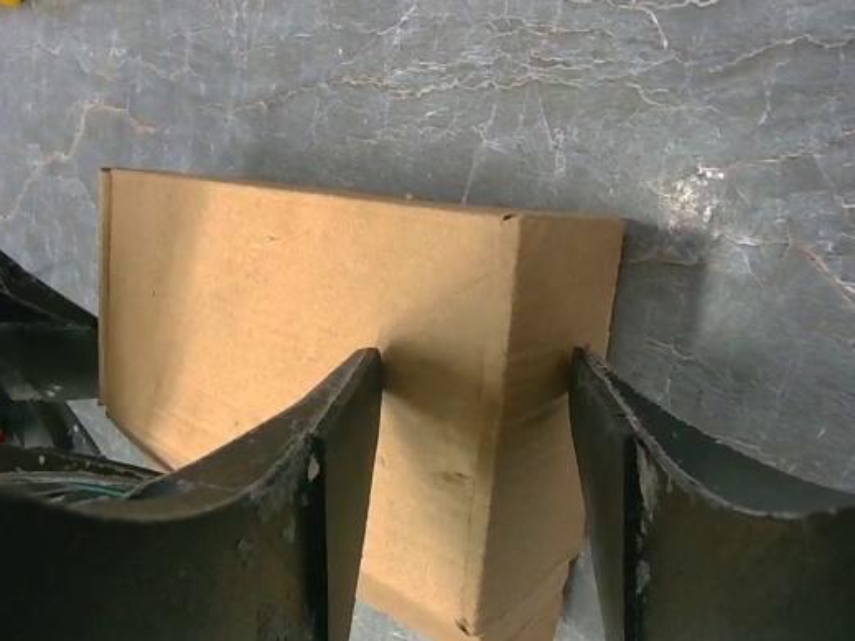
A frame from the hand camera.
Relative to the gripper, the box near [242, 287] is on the left.
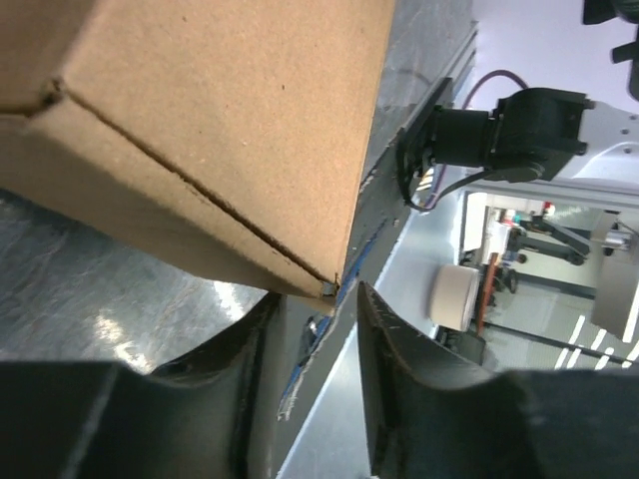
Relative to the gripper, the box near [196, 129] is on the left.
